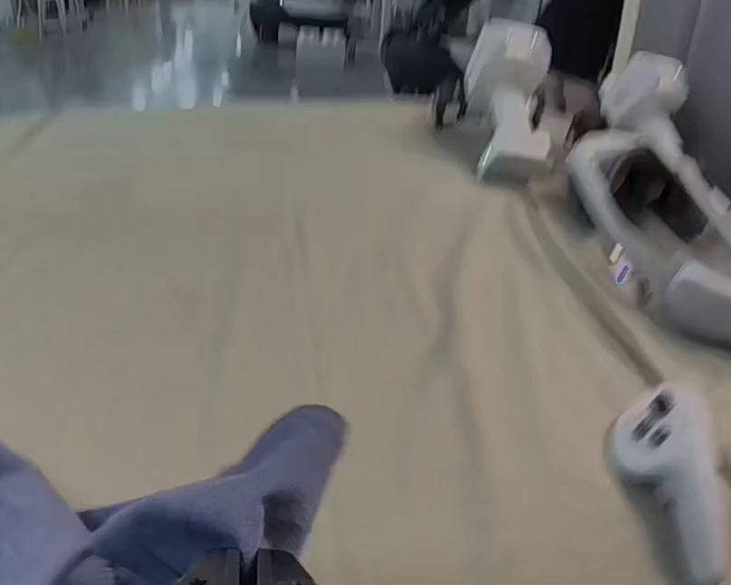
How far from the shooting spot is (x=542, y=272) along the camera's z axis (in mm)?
462

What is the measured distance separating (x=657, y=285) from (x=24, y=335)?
52.9 cm

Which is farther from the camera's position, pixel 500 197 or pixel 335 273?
pixel 500 197

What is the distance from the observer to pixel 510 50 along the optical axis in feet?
1.948

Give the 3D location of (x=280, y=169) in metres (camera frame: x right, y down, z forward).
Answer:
(-0.093, -0.140, 0.565)

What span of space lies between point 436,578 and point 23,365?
11.29 inches

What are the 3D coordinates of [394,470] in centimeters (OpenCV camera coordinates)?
(1.8, 9.8, 27.6)

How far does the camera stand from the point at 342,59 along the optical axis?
9.986ft

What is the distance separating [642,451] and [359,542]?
187mm

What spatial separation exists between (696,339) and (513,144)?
30.7 centimetres

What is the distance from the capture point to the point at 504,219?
21.15 inches

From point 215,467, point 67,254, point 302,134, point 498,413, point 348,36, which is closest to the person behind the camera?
point 215,467

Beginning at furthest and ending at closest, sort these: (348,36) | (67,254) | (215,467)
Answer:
(348,36), (67,254), (215,467)

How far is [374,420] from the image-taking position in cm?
30.2

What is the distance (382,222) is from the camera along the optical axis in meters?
0.493

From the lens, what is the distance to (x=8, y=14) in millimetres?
4595

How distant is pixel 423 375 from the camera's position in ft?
1.107

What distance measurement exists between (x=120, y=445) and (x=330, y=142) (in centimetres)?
49.2

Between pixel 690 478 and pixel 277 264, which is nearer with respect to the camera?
pixel 690 478

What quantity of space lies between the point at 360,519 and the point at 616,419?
0.197m

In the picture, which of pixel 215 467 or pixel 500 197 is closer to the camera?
pixel 215 467

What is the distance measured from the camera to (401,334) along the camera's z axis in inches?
14.46

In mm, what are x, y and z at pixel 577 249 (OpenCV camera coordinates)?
(221, -46, 509)
